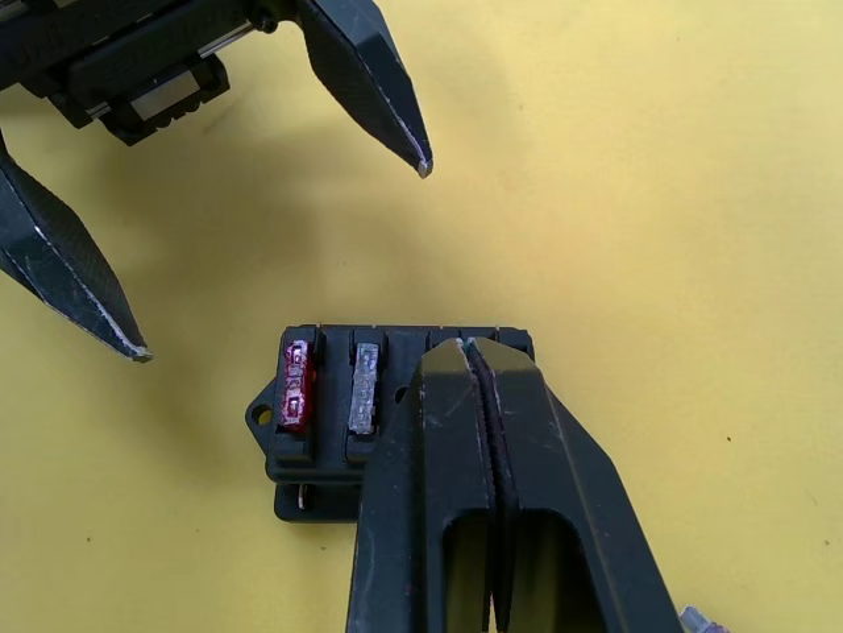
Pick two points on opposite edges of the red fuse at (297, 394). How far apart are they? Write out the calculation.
Physical size ≈ 2.1 cm
Opposite edges: (295, 432), (301, 341)
Size in the image = √((301 - 295)² + (432 - 341)²) = 91 px
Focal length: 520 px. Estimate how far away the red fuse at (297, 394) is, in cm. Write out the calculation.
Distance = focal length × physical size / size in the image = 520 × 2.1 / 91 = 12.0 cm
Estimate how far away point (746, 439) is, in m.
0.138
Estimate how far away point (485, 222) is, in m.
0.166
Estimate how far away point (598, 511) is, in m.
0.060
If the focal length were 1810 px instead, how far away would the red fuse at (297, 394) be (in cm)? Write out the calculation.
Distance = focal length × physical size / size in the image = 1810 × 2.1 / 91 = 41.8 cm
